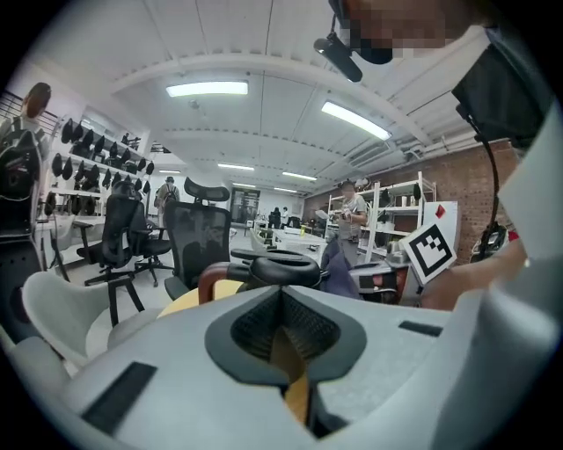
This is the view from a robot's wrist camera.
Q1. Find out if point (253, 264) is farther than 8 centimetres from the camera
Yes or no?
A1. Yes.

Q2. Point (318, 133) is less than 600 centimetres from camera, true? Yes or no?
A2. Yes.

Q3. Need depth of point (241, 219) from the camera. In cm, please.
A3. Approximately 505.2 centimetres.

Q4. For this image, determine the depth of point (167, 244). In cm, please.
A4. I'd estimate 145.7 centimetres.

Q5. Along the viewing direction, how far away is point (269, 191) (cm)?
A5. Close to 513.3 centimetres.

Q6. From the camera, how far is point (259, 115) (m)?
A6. It's roughly 2.145 metres from the lens.

